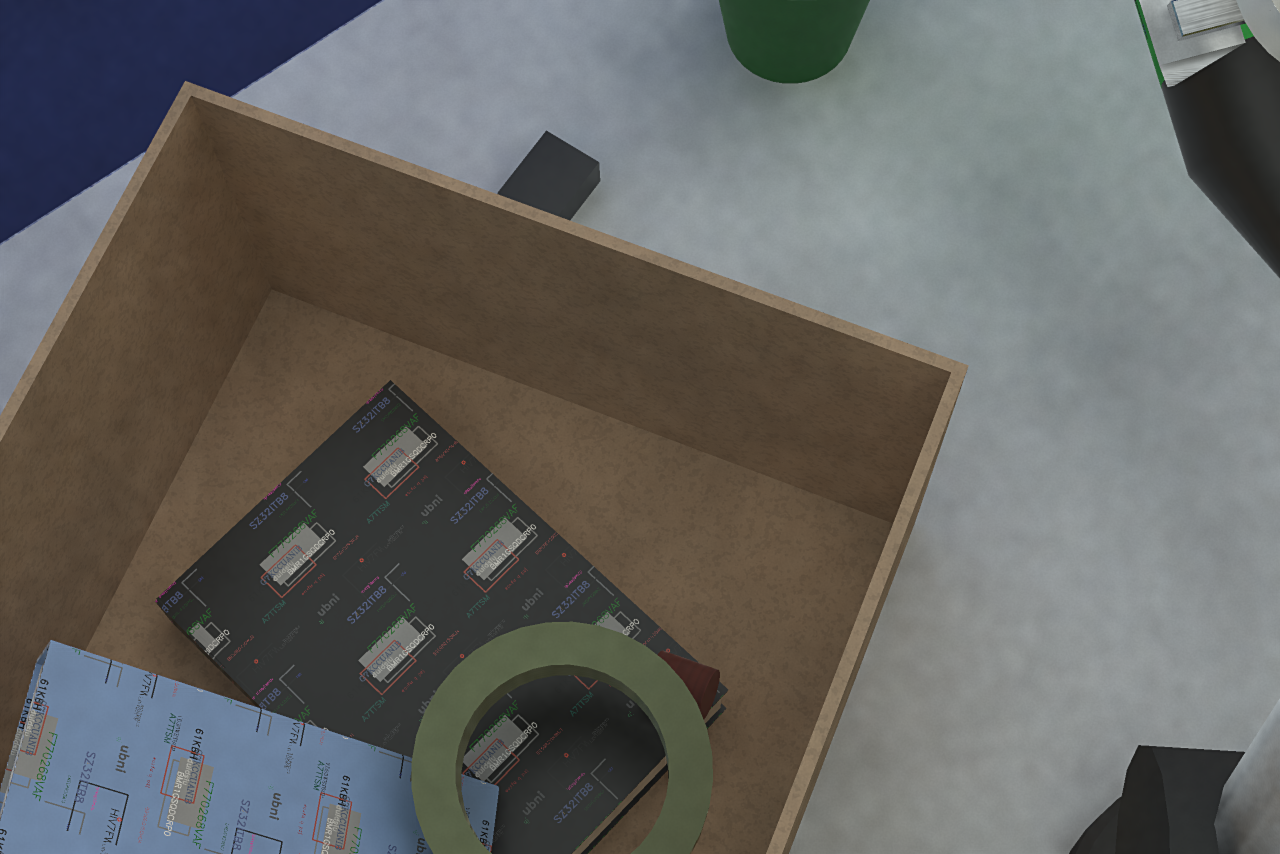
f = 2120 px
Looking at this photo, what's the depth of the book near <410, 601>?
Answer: That's 83.8 centimetres.
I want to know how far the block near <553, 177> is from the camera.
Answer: About 92.3 centimetres.
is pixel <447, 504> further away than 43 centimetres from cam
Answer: Yes.
